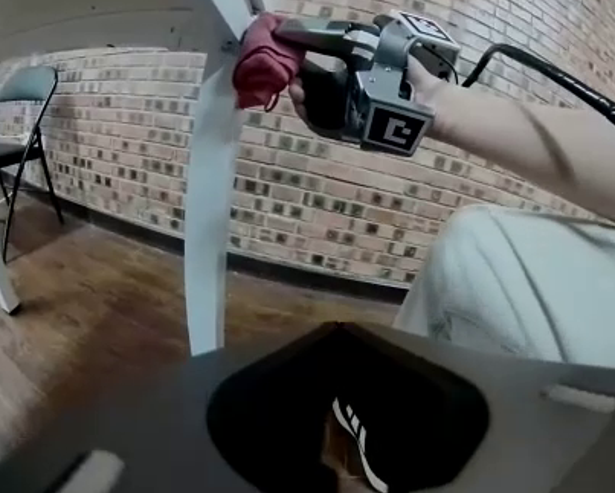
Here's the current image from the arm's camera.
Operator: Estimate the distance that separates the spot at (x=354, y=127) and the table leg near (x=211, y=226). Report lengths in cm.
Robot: 22.6 cm
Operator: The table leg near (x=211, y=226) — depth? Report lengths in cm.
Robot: 30.8 cm
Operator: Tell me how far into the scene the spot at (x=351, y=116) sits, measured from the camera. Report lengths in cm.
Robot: 19.8 cm
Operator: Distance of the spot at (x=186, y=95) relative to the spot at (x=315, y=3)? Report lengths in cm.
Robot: 58.5 cm
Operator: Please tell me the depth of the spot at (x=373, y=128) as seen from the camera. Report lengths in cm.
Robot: 18.3 cm
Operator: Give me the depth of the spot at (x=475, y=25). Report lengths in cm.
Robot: 47.3 cm
